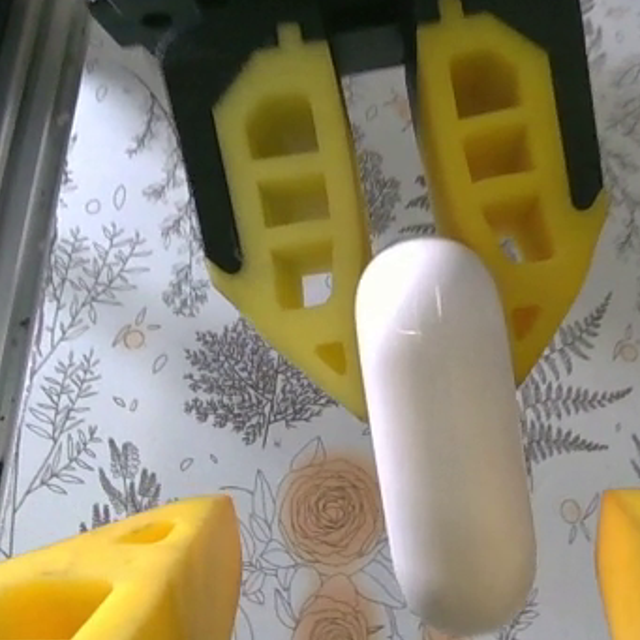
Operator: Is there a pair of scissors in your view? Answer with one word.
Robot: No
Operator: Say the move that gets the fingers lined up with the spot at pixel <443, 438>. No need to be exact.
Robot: right 0cm, then up 1cm
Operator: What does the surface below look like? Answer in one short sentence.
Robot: It is a pale surface printed with flowers, ferns and other plants.
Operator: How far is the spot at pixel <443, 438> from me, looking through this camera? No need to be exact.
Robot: 10cm
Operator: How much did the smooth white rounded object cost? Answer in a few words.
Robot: Can't tell from the photo.
